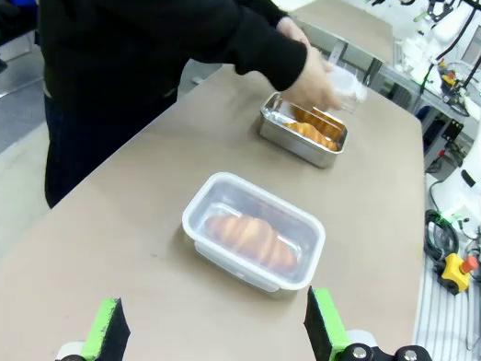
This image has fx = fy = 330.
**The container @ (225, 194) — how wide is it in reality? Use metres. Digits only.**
0.131

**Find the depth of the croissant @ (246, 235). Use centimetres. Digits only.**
46.0

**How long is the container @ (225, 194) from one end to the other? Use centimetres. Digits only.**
19.4

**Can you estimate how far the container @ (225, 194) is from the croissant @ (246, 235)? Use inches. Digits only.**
3.0

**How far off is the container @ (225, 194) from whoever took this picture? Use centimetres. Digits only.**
50.3

